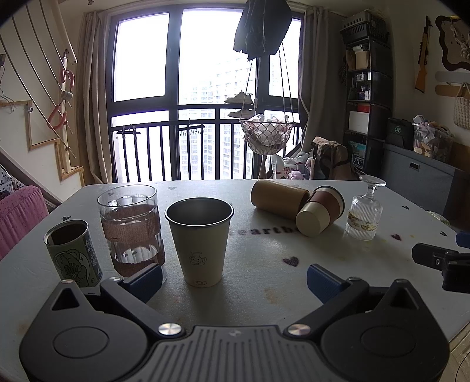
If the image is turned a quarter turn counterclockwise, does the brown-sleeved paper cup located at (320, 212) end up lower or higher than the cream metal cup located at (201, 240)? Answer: higher
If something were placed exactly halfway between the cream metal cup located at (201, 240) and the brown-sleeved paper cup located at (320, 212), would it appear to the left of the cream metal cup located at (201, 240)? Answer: no
